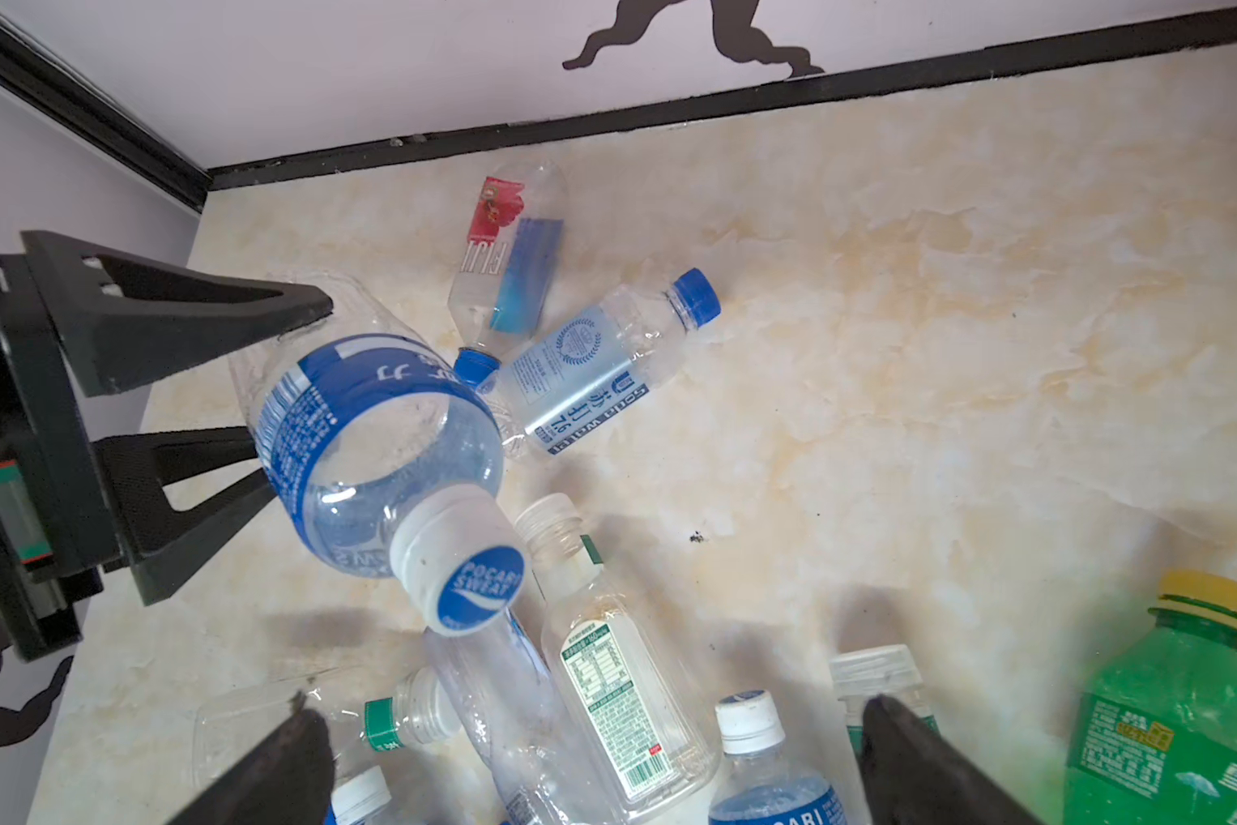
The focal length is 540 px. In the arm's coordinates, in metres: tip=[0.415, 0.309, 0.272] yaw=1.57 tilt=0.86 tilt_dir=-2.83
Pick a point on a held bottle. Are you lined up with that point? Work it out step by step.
Held bottle: pixel (378, 446)
Going straight down, the gripper lands at: (733, 653)
Gap right in the picture ≈ -0.065 m
Gap up in the picture ≈ 0.059 m
Picture right, in the arm's axes = (cos(yaw), sin(yaw)) = (cos(1.57), sin(1.57)) = (0.001, 1.000)
Picture up, in the arm's axes = (-sin(yaw), cos(yaw)) = (-1.000, 0.001)
Move = gap right × picture right + gap up × picture up = -0.065 × (0.001, 1.000) + 0.059 × (-1.000, 0.001) = (-0.059, -0.065) m
Goal = tip + move = (0.415, 0.309) + (-0.059, -0.065) = (0.356, 0.244) m
Length of the move = √((-0.059)² + (-0.065)²) = 0.088 m
Lined up (within 0.02 m)? 0.088 ≥ 0.02, so no
